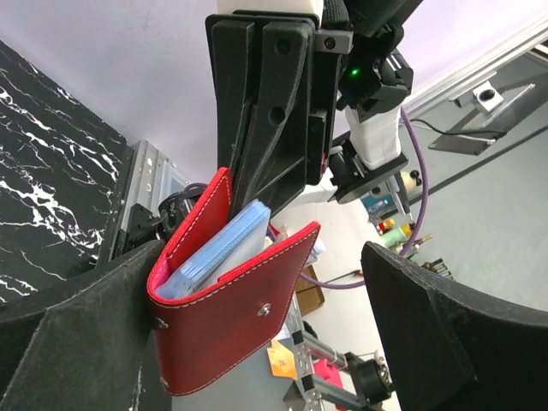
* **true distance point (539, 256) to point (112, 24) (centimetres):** 280.2
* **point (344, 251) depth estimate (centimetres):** 268.1
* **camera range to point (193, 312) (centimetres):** 11.5
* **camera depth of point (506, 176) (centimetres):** 262.3
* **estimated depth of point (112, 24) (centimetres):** 54.1
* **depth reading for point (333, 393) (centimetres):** 79.8
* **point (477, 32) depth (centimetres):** 64.0
